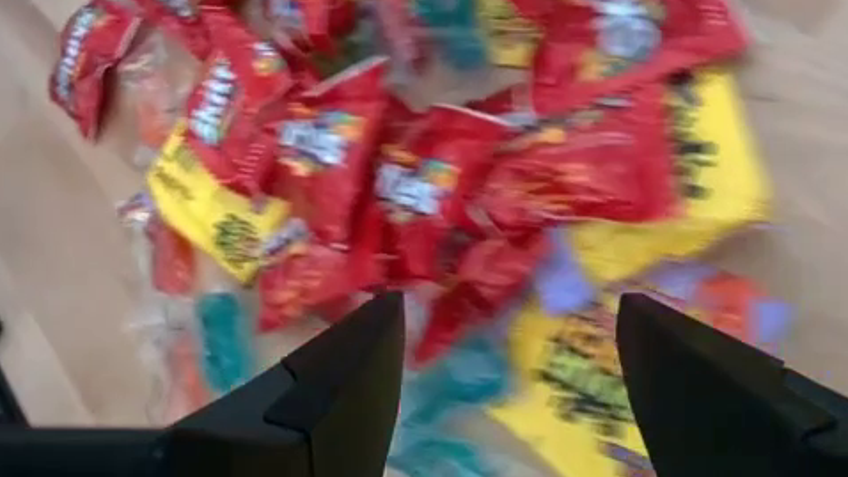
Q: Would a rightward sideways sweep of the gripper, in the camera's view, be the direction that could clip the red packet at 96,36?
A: No
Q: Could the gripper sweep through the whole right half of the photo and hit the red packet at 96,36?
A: No
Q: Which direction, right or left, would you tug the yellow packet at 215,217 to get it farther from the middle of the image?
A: Left
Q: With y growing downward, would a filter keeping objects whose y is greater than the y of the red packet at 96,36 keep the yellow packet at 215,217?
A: Yes
